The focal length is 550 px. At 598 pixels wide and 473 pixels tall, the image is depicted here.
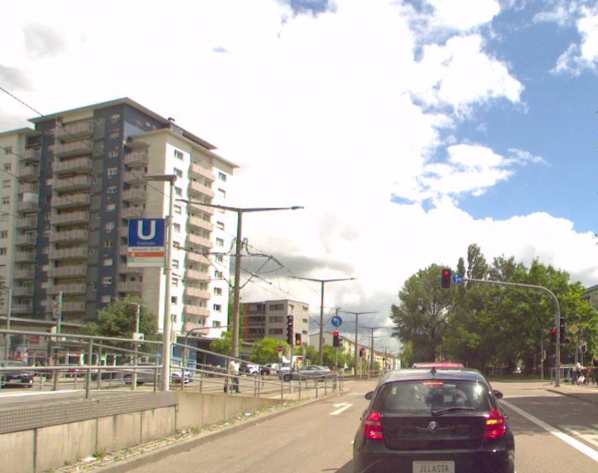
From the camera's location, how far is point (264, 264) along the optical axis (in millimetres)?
30897

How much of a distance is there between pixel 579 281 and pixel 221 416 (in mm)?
50378

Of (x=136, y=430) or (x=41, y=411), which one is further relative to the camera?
(x=136, y=430)

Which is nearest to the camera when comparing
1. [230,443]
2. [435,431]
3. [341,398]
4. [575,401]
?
[435,431]

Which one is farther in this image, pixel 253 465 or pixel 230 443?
pixel 230 443

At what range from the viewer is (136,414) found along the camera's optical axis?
9469mm

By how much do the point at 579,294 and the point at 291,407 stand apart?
4698cm

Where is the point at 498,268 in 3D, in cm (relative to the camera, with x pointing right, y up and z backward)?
(2596, -357, -6871)

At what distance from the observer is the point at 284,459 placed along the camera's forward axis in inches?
325

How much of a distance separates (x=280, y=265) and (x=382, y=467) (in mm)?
27317

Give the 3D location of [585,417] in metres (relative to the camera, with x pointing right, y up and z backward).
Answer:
(7.28, -4.40, -12.36)

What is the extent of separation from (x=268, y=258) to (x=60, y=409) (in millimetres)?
23243

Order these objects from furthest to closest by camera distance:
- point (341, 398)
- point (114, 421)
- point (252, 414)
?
point (341, 398), point (252, 414), point (114, 421)

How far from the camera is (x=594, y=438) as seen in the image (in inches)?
349

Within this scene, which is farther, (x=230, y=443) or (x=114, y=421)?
(x=230, y=443)

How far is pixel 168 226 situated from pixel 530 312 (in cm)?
4873

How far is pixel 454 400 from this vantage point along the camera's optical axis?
593 centimetres

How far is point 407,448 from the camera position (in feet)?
16.4

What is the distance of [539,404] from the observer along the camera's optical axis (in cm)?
1623

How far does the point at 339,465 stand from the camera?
7.47 metres

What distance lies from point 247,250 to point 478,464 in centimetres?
2693

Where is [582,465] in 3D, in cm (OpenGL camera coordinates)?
(380, -299, -644)

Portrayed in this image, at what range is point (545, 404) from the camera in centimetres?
1613
